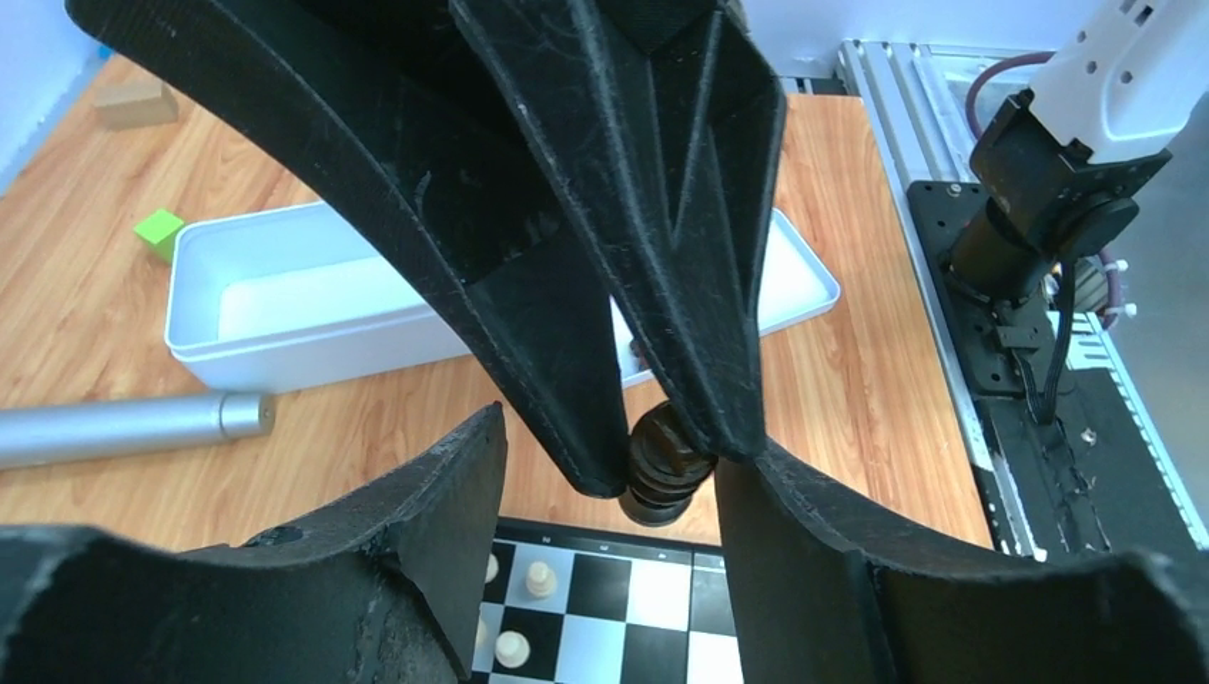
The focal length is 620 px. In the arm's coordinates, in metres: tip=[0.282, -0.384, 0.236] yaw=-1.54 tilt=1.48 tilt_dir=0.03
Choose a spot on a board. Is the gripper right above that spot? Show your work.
Board: at (632, 626)
Going straight down, the gripper lands at: (609, 419)
Gap right in the picture ≈ 0.010 m
Gap up in the picture ≈ -0.012 m
Picture right, in the arm's axes = (cos(yaw), sin(yaw)) = (cos(-1.54), sin(-1.54)) = (0.031, -1.000)
Picture up, in the arm's axes = (-sin(yaw), cos(yaw)) = (1.000, 0.031)
Move = gap right · picture right + gap up · picture up = 0.010 · (0.031, -1.000) + (-0.012) · (1.000, 0.031) = (-0.012, -0.010) m
Goal = tip + move = (0.282, -0.384) + (-0.012, -0.010) = (0.270, -0.394) m
Length of the move = √((-0.012)² + (-0.010)²) = 0.016 m
Lined up (within 0.02 m)? 0.016 < 0.02, so yes
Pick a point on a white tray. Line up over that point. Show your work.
White tray: at (300, 299)
Going straight down, the gripper lands at: (609, 419)
Gap right in the picture ≈ -0.220 m
Gap up in the picture ≈ 0.198 m
Picture right, in the arm's axes = (cos(yaw), sin(yaw)) = (cos(-1.54), sin(-1.54)) = (0.031, -1.000)
Picture up, in the arm's axes = (-sin(yaw), cos(yaw)) = (1.000, 0.031)
Move = gap right · picture right + gap up · picture up = -0.220 · (0.031, -1.000) + 0.198 · (1.000, 0.031) = (0.191, 0.226) m
Goal = tip + move = (0.282, -0.384) + (0.191, 0.226) = (0.473, -0.158) m
Length of the move = √(0.191² + 0.226²) = 0.296 m
Lined up to begin with (within 0.02 m)? 0.296 ≥ 0.02, so no
